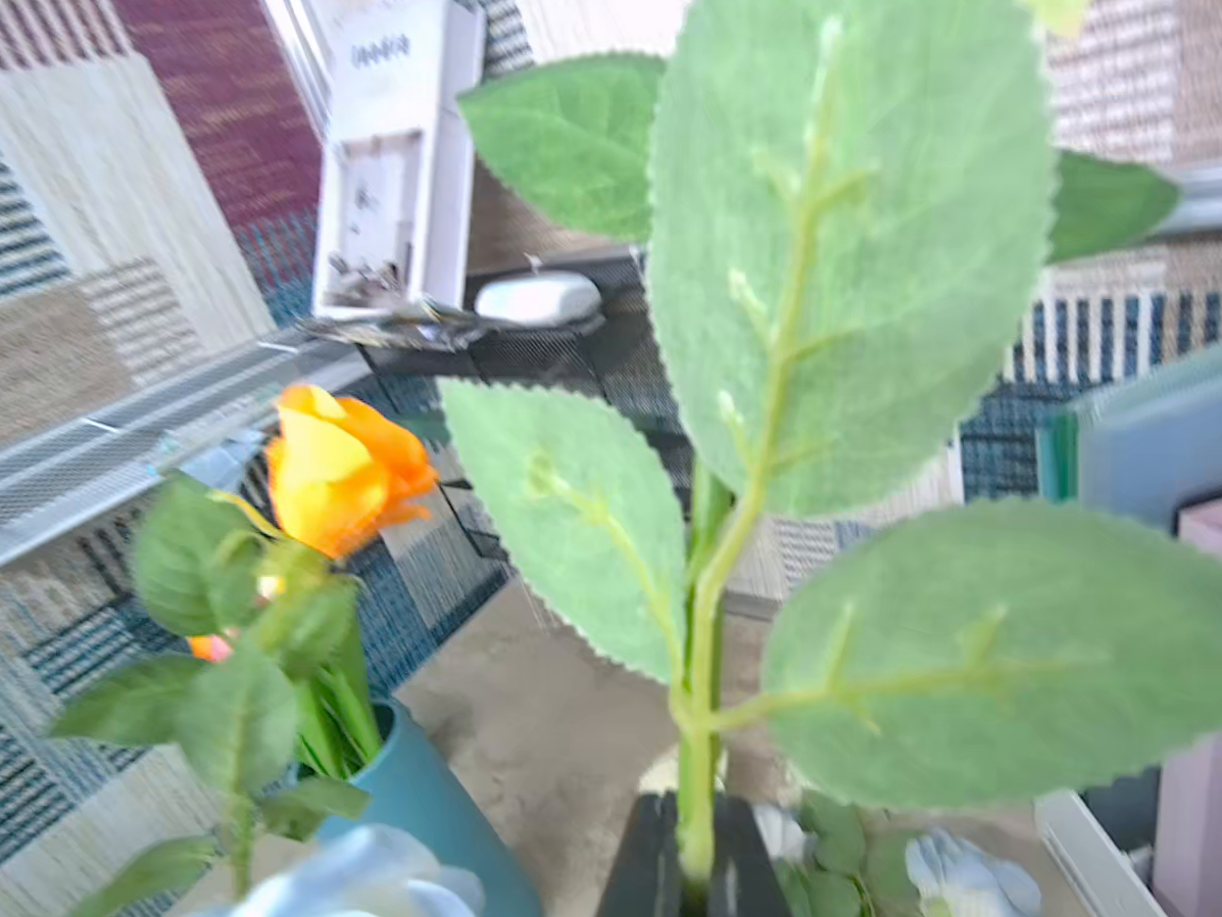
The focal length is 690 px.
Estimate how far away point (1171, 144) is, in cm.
43.0
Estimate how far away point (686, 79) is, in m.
0.066
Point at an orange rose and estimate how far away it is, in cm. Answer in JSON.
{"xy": [351, 469], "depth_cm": 25.8}
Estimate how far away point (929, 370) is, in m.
0.066
